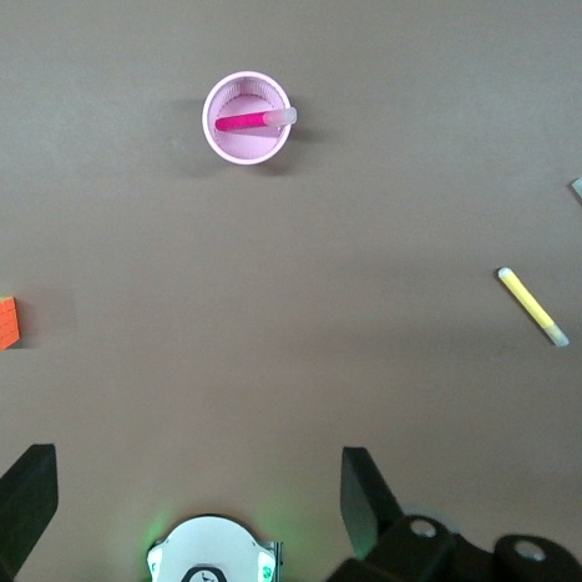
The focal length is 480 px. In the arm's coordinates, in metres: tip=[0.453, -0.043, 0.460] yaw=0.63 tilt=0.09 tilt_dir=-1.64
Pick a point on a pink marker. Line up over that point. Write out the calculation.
Pink marker: pixel (281, 117)
Going straight down, the gripper lands at: (244, 285)
Error right in the image ~ 0.043 m
Error up in the image ~ 0.184 m
Image right, in the arm's axes = (cos(yaw), sin(yaw)) = (cos(0.63), sin(0.63)) = (0.808, 0.589)
Image up, in the arm's axes = (-sin(yaw), cos(yaw)) = (-0.589, 0.808)
Move = error right * image right + error up * image up = 0.043 * (0.808, 0.589) + 0.184 * (-0.589, 0.808) = (-0.074, 0.174) m
Target = tip + move = (0.453, -0.043) + (-0.074, 0.174) = (0.379, 0.131) m
Length of the move = sqrt((-0.074)**2 + 0.174**2) = 0.189 m
Lined up already (within 0.02 m)? 0.189 >= 0.02, so no
